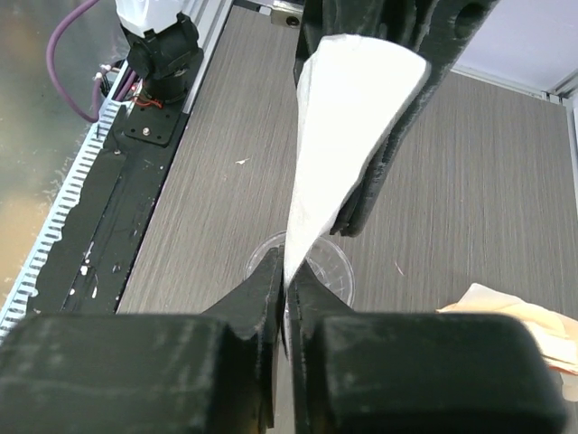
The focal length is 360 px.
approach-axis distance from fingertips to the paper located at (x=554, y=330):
8.6cm.
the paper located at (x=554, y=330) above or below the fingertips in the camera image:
Below.
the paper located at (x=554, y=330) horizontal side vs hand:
Right.
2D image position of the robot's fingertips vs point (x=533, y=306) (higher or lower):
Higher.
